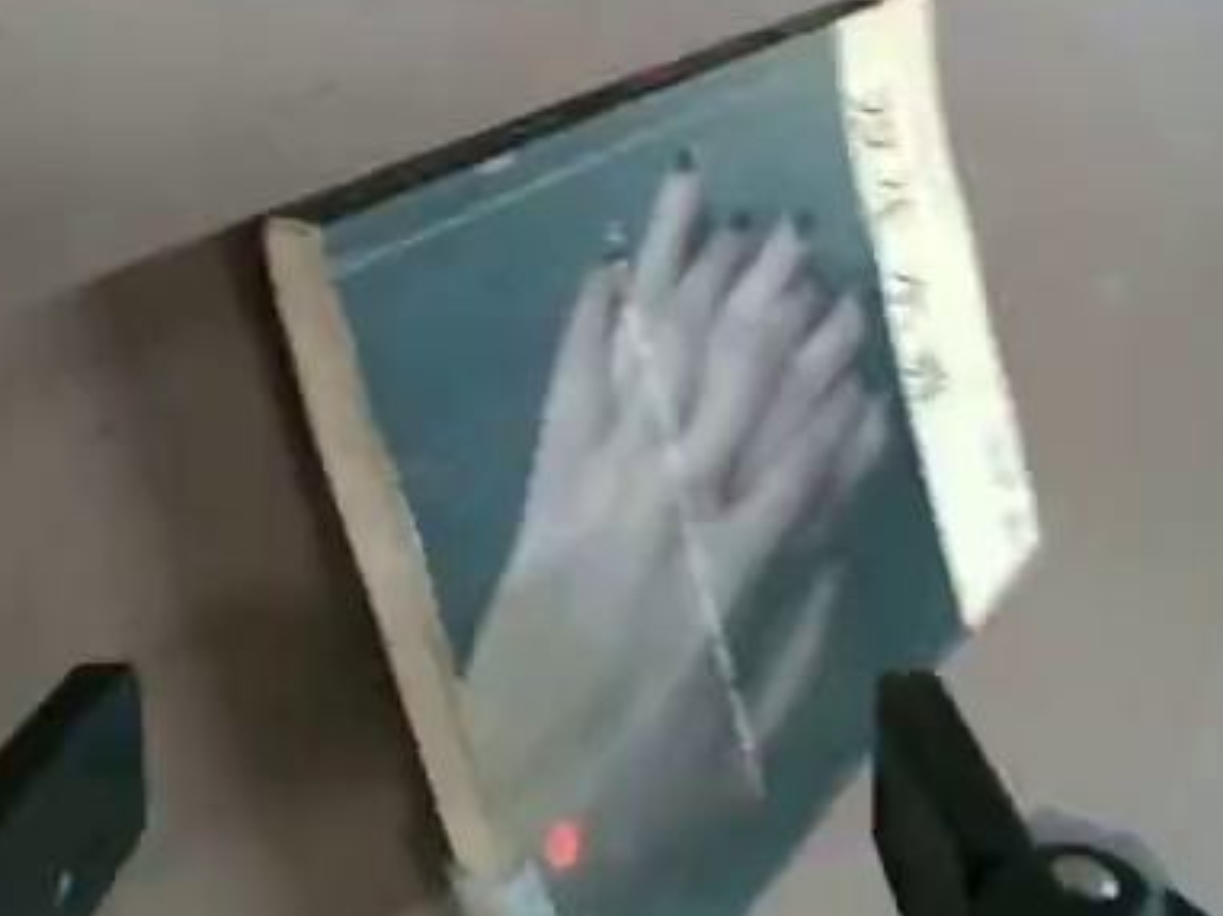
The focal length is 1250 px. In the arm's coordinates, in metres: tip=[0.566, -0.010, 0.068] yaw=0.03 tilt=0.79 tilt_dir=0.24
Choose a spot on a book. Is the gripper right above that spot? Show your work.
Book: pixel (651, 369)
Going straight down, the gripper lands at: (245, 594)
Offset right in the picture ≈ 0.070 m
Offset up in the picture ≈ 0.036 m
Picture right, in the arm's axes = (cos(yaw), sin(yaw)) = (cos(0.03), sin(0.03)) = (1.000, 0.030)
Picture up, in the arm's axes = (-sin(yaw), cos(yaw)) = (-0.030, 1.000)
Move = offset right × picture right + offset up × picture up = 0.070 × (1.000, 0.030) + 0.036 × (-0.030, 1.000) = (0.069, 0.038) m
Goal = tip + move = (0.566, -0.010) + (0.069, 0.038) = (0.635, 0.028) m
Distance to move = √(0.069² + 0.038²) = 0.079 m
Lined up (within 0.02 m)? 0.079 ≥ 0.02, so no
